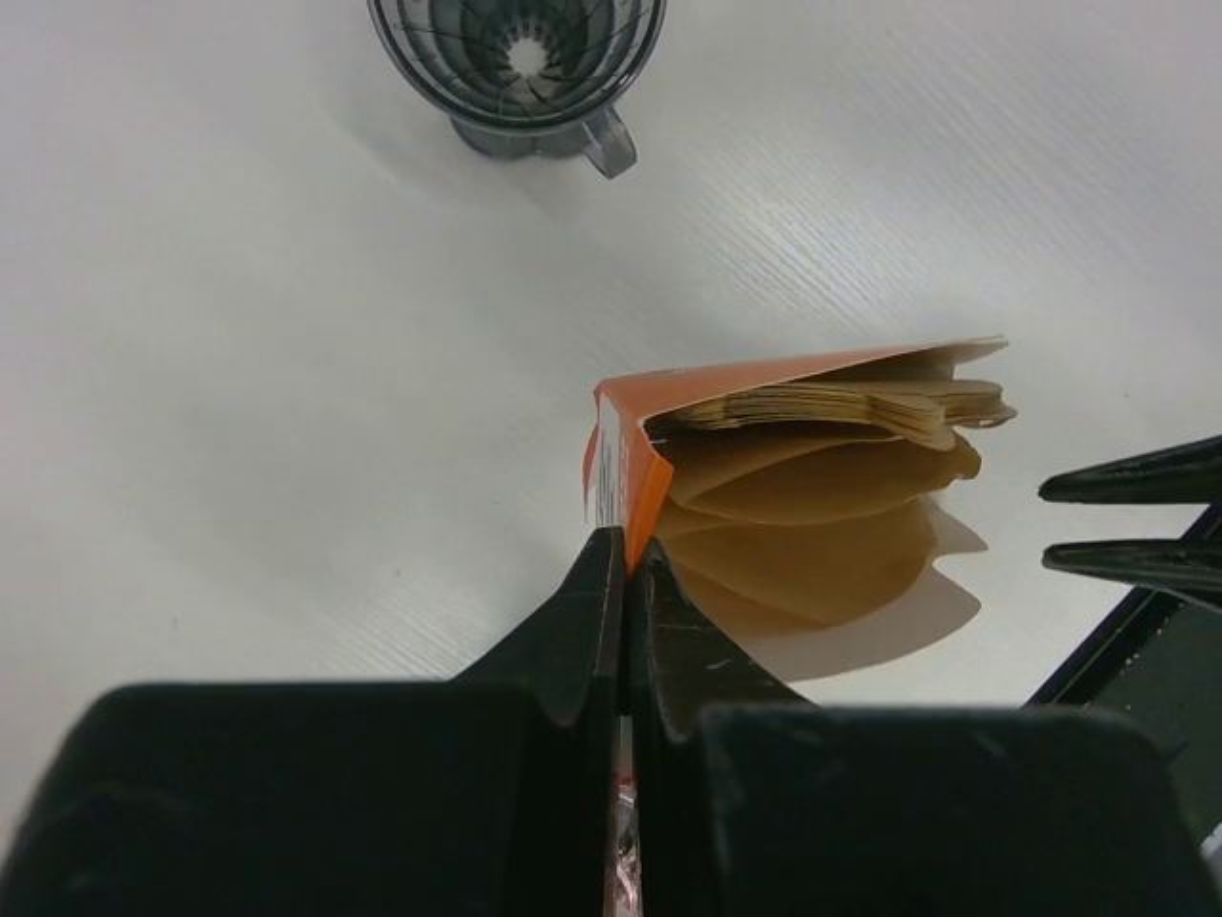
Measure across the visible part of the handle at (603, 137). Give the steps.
Physical span ~ 2.4 cm
Edges: (590, 118), (625, 170)
Apparent span = sqrt((625 - 590)**2 + (170 - 118)**2) = 63 px
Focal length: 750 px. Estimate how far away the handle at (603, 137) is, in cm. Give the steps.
Depth = focal length * physical span / apparent span = 750 * 2.4 / 63 = 28.6 cm
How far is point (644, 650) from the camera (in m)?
0.088
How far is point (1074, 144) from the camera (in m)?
0.361
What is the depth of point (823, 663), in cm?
16.3
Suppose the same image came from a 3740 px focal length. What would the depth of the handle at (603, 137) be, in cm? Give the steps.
Depth = focal length * physical span / apparent span = 3740 * 2.4 / 63 = 142.5 cm
